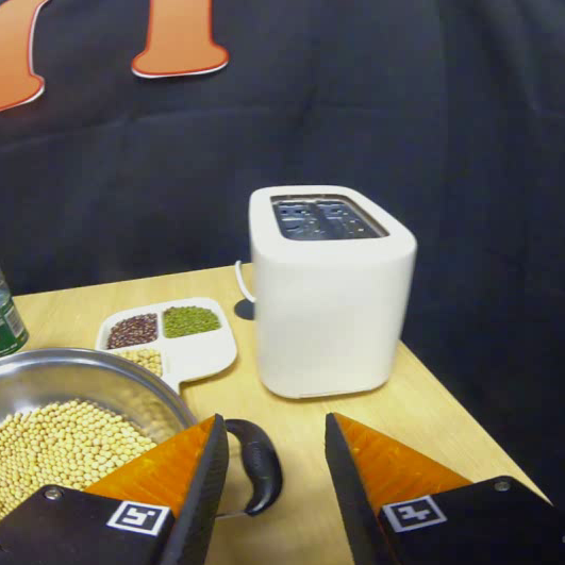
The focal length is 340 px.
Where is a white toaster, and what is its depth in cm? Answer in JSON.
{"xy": [330, 289], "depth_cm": 21.9}
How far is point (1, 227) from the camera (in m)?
0.446
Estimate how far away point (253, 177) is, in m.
0.559
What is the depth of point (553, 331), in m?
0.450
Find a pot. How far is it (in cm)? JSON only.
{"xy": [14, 391], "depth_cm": 22.4}
